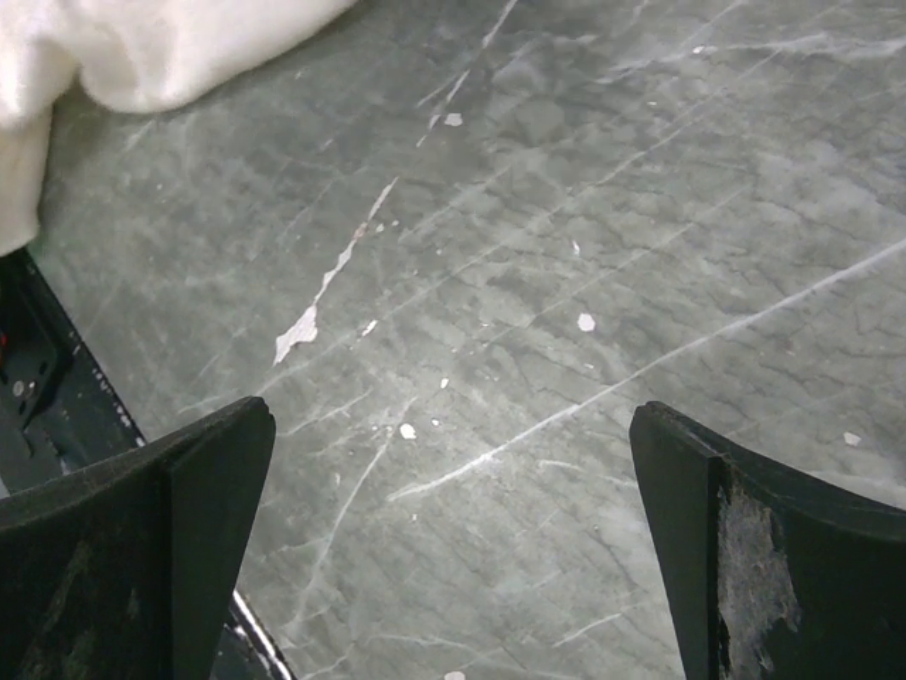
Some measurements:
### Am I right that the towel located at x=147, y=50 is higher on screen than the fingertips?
yes

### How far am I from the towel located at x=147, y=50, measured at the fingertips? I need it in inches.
13.7 inches

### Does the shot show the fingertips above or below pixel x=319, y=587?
above

